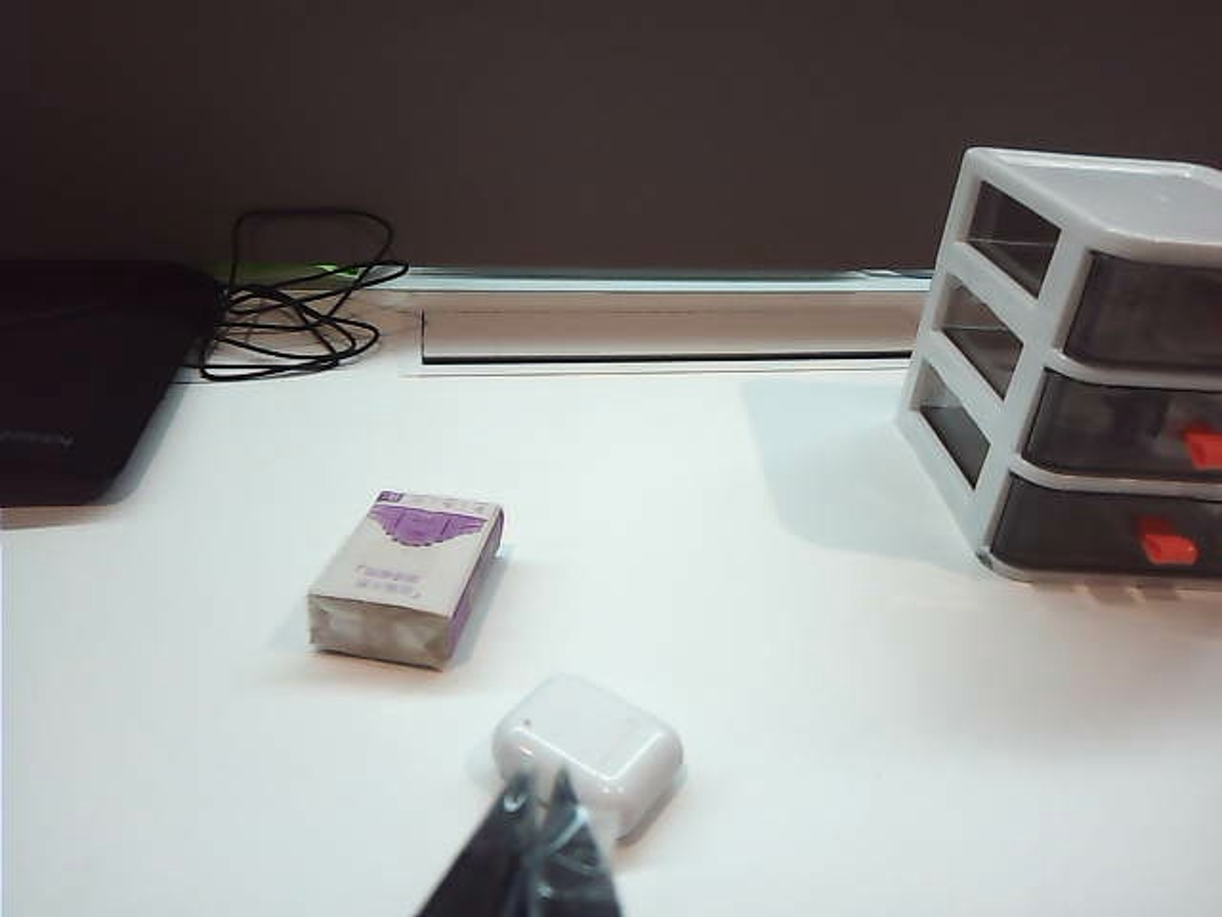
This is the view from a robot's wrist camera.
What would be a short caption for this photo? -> Gripper reaching over a white desk
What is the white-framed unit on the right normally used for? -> Storing small items
What's nearer the camera in this picture, the white case @ x=589, y=747 or the drawer @ x=1127, y=423? Answer in JSON. -> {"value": "white case"}
Determine the physical width of the purple box @ x=409, y=572. [millimetres] Answer in JSON. -> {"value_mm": 58}
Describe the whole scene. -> A dark gripper reaches toward a small, glossy white case on a white surface, with a white and purple packet nearby. A small drawer unit with a white frame stands on the right. A dark object and a tangle of thin black cable are at the left, in front of a dark backdrop.
